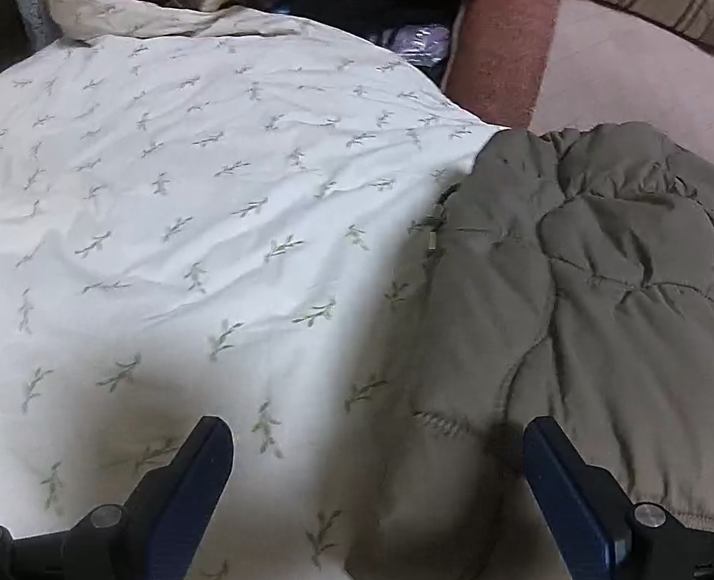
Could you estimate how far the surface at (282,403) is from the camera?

20.1 centimeters from the camera.

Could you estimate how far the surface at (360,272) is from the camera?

26.6 centimeters from the camera.

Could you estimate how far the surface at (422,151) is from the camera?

37.0 centimeters from the camera.

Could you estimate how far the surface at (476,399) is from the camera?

12.5 centimeters from the camera.

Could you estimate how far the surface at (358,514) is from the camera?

17.4 centimeters from the camera.

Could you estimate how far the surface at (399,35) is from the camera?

49.8 centimeters from the camera.

